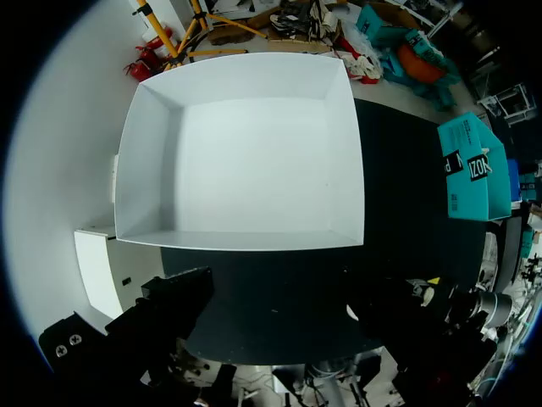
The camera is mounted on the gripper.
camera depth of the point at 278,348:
34.8 centimeters.
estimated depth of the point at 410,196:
34.6 centimeters.
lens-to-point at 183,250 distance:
34.5 centimeters.
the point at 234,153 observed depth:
34.4 centimeters.
